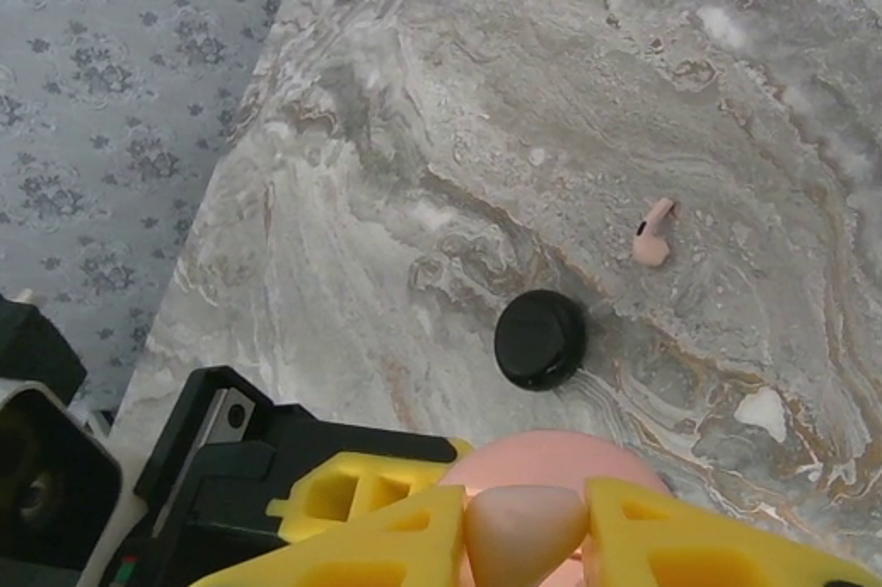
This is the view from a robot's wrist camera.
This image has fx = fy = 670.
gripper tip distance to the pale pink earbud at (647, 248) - 22.0 centimeters
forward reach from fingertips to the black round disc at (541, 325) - 20.4 centimeters
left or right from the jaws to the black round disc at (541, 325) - Right
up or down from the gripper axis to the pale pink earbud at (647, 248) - Down
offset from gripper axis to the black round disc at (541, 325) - Right by 1.0 centimeters; down by 9.0 centimeters
